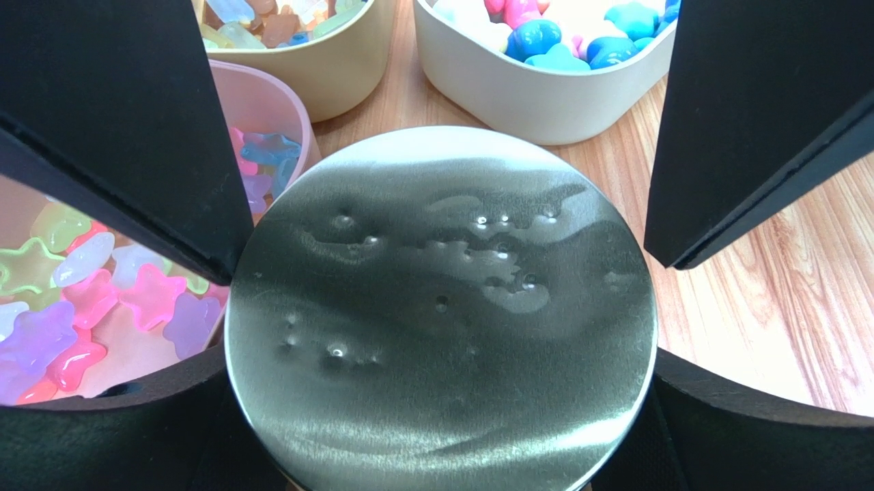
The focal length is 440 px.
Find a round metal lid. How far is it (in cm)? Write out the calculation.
Pixel: (442, 318)
Edge pixels: (228, 308), (655, 308)
Span in the image = 655 − 228 = 427 px
Physical span ≈ 7.7 cm
Depth = focal length × physical span / span in the image = 440 × 7.7 / 427 = 7.9 cm
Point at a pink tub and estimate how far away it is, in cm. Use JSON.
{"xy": [261, 102], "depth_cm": 15.8}
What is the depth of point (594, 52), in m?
0.170
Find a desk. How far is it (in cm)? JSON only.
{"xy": [779, 307], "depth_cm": 15.3}
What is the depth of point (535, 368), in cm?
7.5
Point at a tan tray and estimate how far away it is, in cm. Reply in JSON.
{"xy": [341, 78], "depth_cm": 17.4}
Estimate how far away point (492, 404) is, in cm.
7.2
